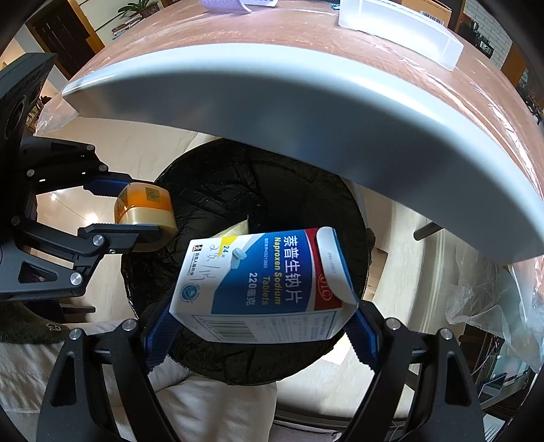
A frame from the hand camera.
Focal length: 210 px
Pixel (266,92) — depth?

4.7 cm

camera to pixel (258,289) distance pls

8.2 cm

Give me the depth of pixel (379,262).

37.1 cm

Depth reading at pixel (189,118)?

7.3 cm

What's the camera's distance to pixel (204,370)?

14.7 cm

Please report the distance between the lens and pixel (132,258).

18.6 cm

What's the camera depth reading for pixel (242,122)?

6.4 cm

